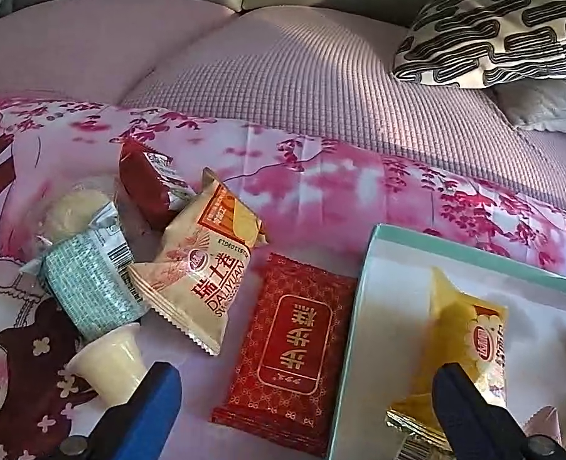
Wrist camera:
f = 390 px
Under 100 mm from the camera, the jelly cup located at (112,361)? (Y/N) Answer: N.
Which of the patterned cushion located at (537,26) and the teal pack located at (86,280) is at the front, depth-wise? Answer: teal pack
How far back from the lens is the dark red pack located at (149,183) (millimeters)? Answer: 244
How long would a straight line from the flat red pack located at (287,353) to the patterned cushion located at (537,26) be (millimeters)? Answer: 471
Tell me how far it is between the jelly cup located at (112,361) and the teal pack located at (86,280). (in millimeters) Answer: 48
Let me know how far beyond the cream Swiss-roll pack located at (206,268) pixel (309,241) sits along the viewing direction. (in millimeters) Answer: 69
Give the depth of the flat red pack located at (287,353) relative to the camera. (in millimeters) Answer: 198
